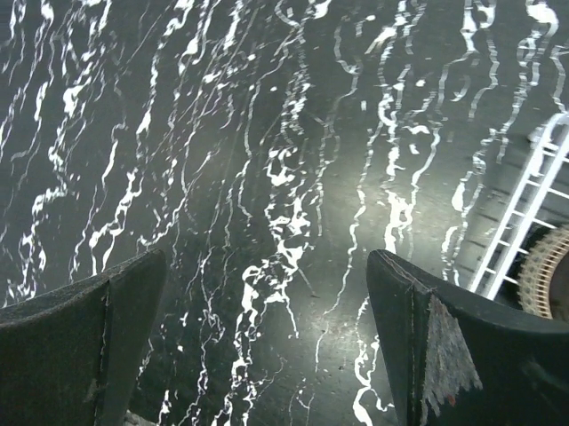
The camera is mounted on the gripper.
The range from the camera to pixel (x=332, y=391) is 36cm.
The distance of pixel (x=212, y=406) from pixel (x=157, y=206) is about 24cm.
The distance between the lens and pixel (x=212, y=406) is 39cm.
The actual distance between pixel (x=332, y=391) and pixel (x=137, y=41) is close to 48cm.
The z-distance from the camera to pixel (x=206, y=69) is 41cm.
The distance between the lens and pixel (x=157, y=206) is 42cm.
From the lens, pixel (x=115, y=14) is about 45cm away.
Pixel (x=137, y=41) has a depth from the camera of 44cm.
